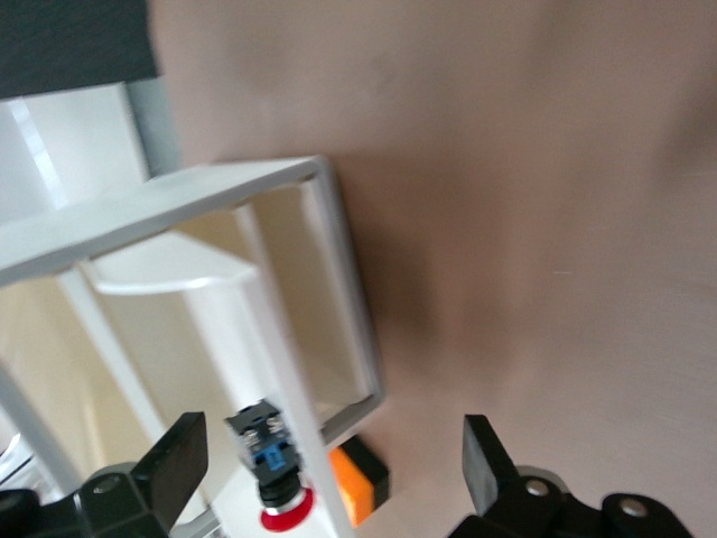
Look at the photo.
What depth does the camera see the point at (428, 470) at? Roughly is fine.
48 cm
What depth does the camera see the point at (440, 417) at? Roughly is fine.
42 cm
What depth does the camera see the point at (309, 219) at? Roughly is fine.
42 cm
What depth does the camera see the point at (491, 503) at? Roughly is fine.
12 cm
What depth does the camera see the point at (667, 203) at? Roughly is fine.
20 cm
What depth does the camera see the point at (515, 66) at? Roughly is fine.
23 cm
